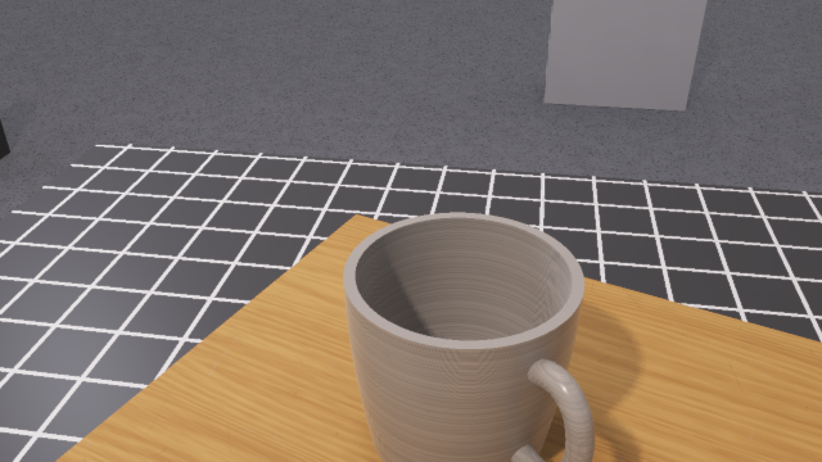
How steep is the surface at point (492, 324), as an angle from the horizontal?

83°.

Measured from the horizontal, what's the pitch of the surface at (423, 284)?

85°.

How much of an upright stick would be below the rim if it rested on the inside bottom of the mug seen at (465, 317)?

7.5 cm.

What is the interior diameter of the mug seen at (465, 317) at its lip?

8.4 cm.

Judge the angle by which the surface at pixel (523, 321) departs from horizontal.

84°.

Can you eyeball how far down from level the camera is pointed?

31°.

